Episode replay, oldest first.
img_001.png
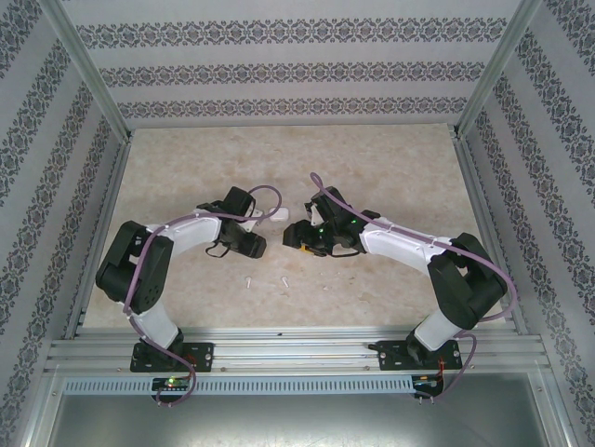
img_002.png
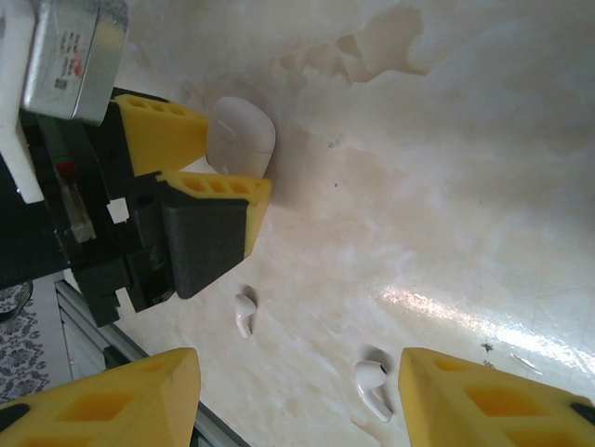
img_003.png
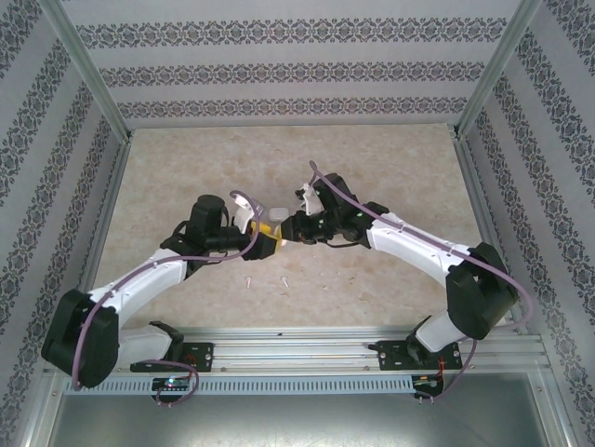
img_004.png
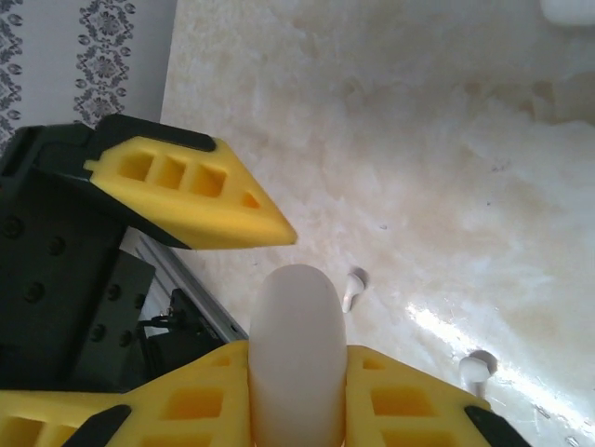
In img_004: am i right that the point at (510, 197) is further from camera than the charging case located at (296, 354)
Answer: Yes.
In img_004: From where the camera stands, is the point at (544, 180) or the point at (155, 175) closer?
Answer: point at (155, 175)
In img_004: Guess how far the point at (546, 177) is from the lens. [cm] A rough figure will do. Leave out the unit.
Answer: 19
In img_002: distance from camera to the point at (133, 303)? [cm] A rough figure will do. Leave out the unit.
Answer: 16
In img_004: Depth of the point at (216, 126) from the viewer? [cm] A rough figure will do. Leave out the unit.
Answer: 43
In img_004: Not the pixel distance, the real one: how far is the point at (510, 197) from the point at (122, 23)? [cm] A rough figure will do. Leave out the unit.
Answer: 58
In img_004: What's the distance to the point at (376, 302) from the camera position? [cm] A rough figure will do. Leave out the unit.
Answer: 27
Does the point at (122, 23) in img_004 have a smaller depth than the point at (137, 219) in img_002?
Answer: No.
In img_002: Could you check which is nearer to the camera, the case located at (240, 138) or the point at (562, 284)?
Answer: point at (562, 284)
